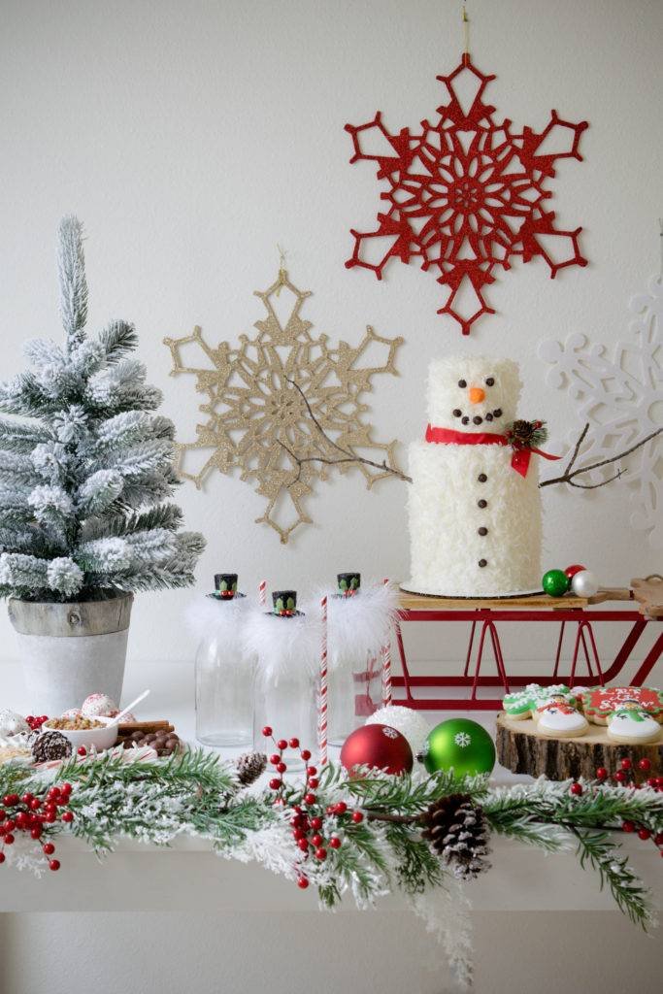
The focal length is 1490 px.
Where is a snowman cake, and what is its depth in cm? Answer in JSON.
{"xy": [472, 487], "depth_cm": 185.4}
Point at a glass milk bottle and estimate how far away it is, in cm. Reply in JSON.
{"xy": [285, 679], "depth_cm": 161.2}
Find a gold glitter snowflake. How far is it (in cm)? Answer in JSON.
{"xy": [285, 408], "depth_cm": 224.2}
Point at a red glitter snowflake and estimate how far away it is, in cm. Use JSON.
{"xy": [468, 195], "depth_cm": 223.8}
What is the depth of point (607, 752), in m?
1.460
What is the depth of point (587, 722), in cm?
149.8
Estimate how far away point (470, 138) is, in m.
2.236
